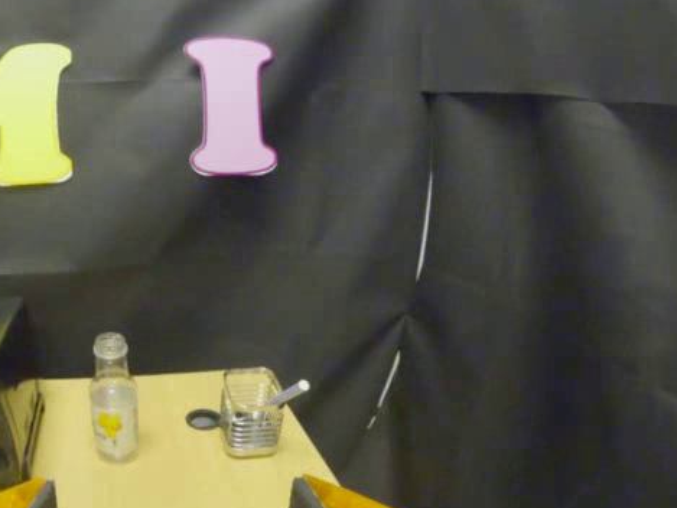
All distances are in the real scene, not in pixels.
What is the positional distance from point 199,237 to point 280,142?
0.256 m

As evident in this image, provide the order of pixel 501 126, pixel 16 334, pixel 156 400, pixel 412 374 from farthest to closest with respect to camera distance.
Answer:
pixel 412 374 > pixel 501 126 > pixel 156 400 > pixel 16 334

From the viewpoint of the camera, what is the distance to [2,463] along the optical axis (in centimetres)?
36.4

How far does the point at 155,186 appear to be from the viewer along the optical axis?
75.5 cm

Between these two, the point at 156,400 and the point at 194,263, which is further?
the point at 194,263

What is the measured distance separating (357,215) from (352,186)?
67 mm

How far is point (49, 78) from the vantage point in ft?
2.084

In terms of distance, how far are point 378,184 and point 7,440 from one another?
0.836 metres

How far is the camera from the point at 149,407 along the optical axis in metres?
0.640

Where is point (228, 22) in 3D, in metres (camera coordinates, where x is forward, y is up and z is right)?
(0.759, 0.499, -0.158)

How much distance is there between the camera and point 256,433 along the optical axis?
1.818 ft

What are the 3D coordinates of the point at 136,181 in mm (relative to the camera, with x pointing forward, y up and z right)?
(738, 151, -340)

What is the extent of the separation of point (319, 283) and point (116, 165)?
18.70 inches

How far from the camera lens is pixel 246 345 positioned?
0.902 m

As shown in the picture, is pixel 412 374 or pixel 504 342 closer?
pixel 504 342

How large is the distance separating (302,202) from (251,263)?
0.166 m

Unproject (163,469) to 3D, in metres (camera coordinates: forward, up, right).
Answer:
(0.501, -0.316, -0.207)

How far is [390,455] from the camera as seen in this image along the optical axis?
1073 mm

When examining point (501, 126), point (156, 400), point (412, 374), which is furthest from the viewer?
point (412, 374)

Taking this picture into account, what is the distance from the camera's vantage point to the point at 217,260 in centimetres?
83.6

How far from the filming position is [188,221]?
0.795 meters

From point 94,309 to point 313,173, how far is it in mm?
510

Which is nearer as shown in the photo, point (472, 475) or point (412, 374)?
point (472, 475)
